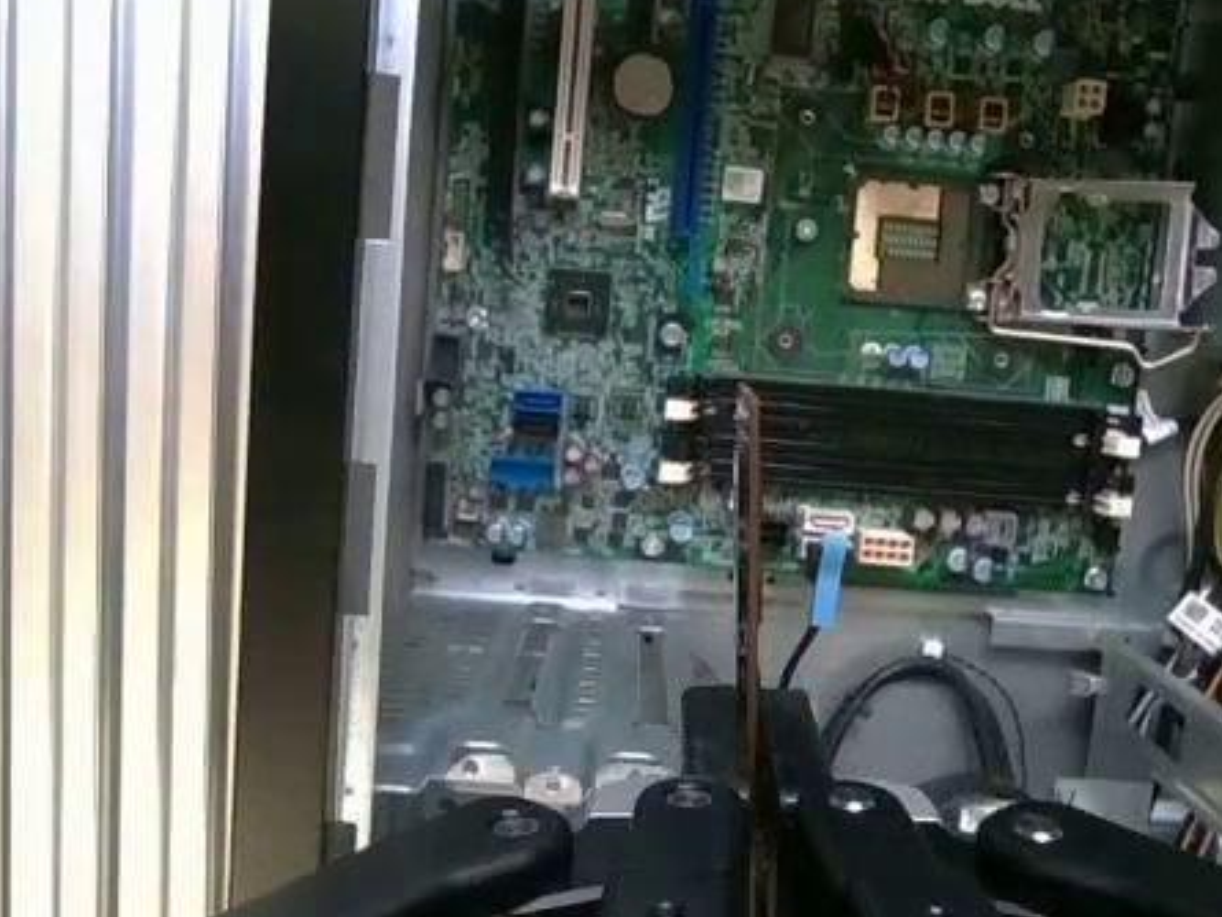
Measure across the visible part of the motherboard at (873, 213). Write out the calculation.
True size ≈ 24.3 cm
Edge pixels: (446, 183), (1169, 235)
Size in pixels = sqrt((1169 - 446)^2 + (235 - 183)^2) = 725 px
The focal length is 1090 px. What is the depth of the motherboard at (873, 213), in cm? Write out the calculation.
Distance from the camera = focal length * true size / size in pixels = 1090 * 24.3 / 725 = 36.5 cm
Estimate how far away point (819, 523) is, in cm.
37.3
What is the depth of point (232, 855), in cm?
22.4
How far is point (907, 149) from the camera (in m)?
0.367
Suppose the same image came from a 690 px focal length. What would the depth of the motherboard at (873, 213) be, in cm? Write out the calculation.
Distance from the camera = focal length * true size / size in pixels = 690 * 24.3 / 725 = 23.1 cm
